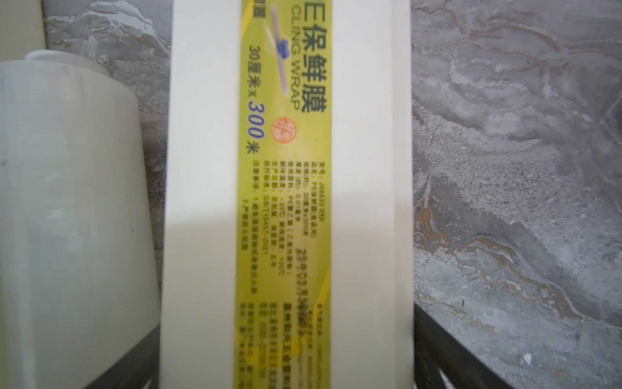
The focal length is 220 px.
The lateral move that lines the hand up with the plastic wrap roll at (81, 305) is 12.0 cm left.
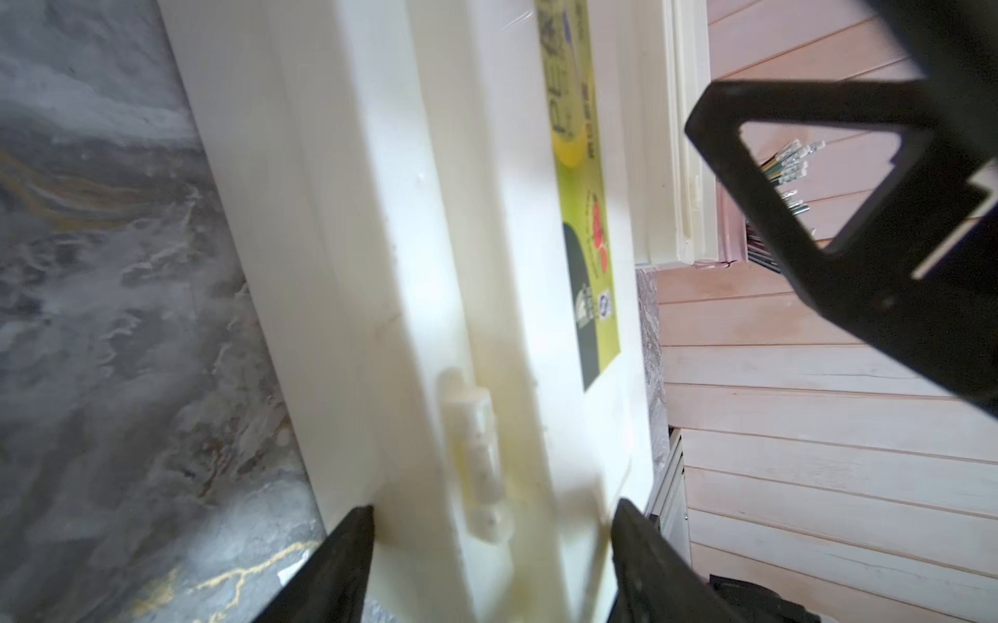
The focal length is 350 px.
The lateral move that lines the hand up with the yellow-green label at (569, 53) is 2.0 cm right.
